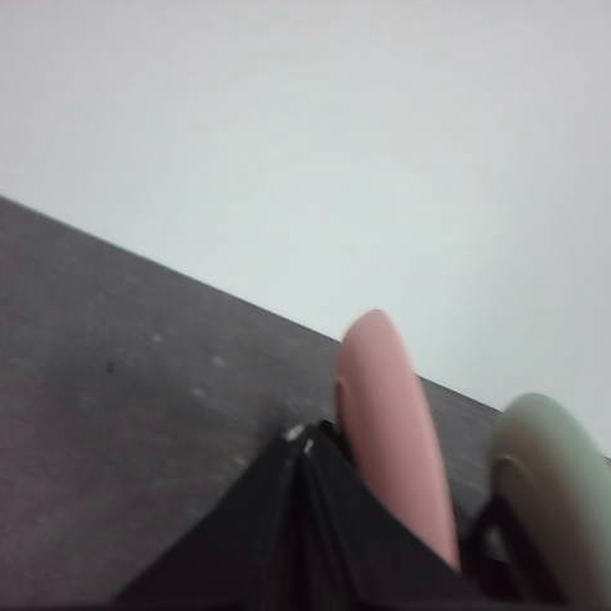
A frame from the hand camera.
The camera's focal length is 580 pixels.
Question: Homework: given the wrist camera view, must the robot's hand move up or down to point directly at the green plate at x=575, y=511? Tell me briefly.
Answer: Needs to go down.

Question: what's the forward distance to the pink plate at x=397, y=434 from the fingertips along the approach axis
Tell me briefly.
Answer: 146 mm ahead.

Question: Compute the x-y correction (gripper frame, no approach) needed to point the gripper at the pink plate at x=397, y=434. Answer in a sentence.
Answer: The gripper should go 49 mm to the right and 92 mm down.

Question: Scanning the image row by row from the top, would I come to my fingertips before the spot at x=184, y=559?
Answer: Yes.

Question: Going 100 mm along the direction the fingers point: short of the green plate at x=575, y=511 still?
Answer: Yes.

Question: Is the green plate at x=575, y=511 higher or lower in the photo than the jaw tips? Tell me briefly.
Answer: The green plate at x=575, y=511 is lower in the photo.

